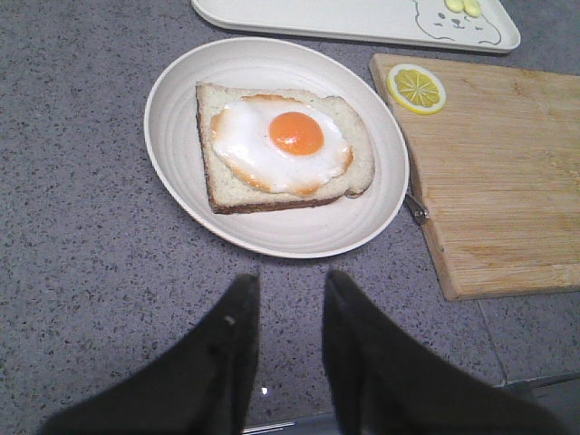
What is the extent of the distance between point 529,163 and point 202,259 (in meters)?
0.306

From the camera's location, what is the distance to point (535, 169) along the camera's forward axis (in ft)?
1.320

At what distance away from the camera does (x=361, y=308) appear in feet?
0.305

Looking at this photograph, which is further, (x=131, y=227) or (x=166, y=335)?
(x=131, y=227)

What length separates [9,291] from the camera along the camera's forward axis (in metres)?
0.245

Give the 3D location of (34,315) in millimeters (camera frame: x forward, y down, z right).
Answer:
(242, 64, -138)

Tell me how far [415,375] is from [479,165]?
1.153ft

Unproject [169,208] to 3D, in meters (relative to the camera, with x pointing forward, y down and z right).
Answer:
(0.296, 0.008, -0.081)

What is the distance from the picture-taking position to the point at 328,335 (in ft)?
0.343

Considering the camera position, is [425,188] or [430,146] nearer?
[425,188]

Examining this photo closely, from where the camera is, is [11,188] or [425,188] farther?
[425,188]

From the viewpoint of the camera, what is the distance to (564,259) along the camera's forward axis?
35.7cm

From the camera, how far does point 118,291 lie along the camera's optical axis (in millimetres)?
260

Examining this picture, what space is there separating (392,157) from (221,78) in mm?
151

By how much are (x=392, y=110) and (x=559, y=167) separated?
168 mm

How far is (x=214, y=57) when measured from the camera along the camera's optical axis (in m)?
0.354

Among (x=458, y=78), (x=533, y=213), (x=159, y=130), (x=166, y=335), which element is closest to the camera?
(x=166, y=335)

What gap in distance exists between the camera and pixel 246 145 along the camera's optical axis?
30.8 centimetres

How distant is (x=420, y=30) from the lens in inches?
19.30

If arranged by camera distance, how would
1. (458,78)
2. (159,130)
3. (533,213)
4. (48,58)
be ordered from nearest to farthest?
1. (159,130)
2. (48,58)
3. (533,213)
4. (458,78)

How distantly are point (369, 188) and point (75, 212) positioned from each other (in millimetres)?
206

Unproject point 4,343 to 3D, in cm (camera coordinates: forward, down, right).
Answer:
(23.1, 7.6, -14.8)

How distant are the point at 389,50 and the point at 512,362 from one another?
0.308 meters
